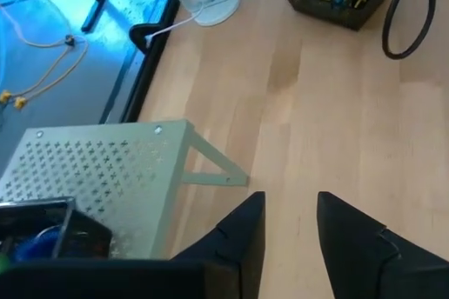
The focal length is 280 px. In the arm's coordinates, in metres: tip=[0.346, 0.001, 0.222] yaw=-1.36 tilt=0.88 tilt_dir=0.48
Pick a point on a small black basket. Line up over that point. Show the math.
Small black basket: pixel (15, 219)
Spot straight below the gripper: (340, 268)
Error right in the picture ≈ -0.233 m
Error up in the picture ≈ 0.024 m
Picture right, in the arm's axes = (cos(yaw), sin(yaw)) = (cos(-1.36), sin(-1.36)) = (0.209, -0.978)
Picture up, in the arm's axes = (-sin(yaw), cos(yaw)) = (0.978, 0.209)
Move = error right × picture right + error up × picture up = -0.233 × (0.209, -0.978) + 0.024 × (0.978, 0.209) = (-0.025, 0.233) m
Target = tip + move = (0.346, 0.001) + (-0.025, 0.233) = (0.321, 0.234) m
Distance to move = √((-0.025)² + 0.233²) = 0.234 m
Lined up to begin with (within 0.02 m)? 0.234 ≥ 0.02, so no
